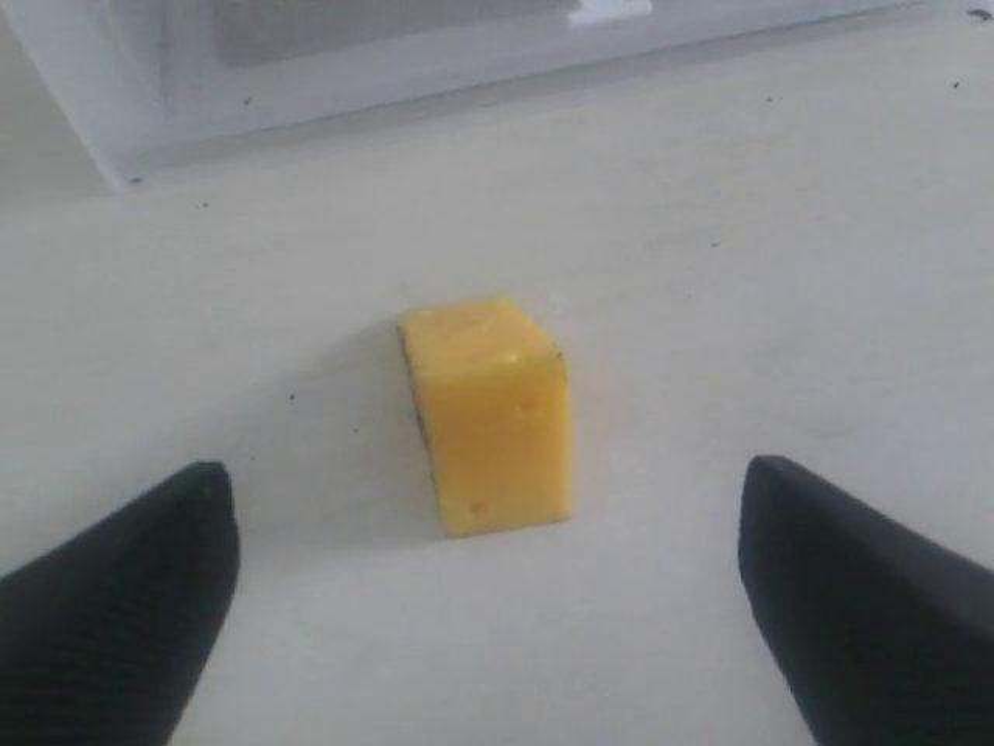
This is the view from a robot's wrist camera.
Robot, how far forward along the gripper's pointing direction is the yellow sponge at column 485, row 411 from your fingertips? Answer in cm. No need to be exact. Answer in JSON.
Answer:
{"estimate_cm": 4}
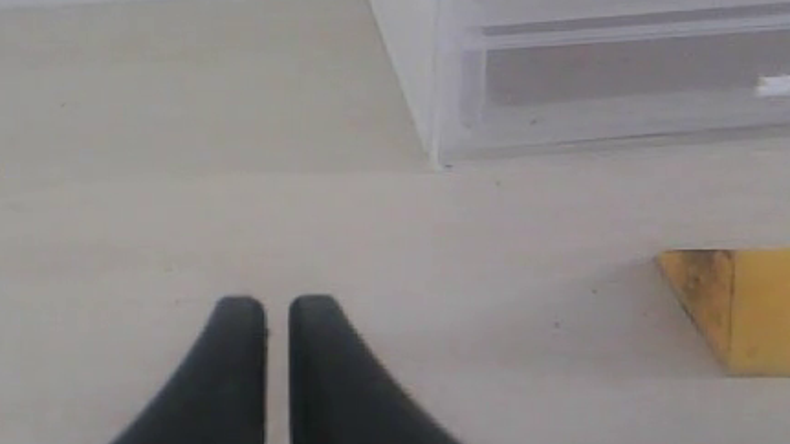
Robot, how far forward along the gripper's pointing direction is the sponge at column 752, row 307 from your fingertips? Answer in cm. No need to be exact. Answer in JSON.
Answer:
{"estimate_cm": 19}
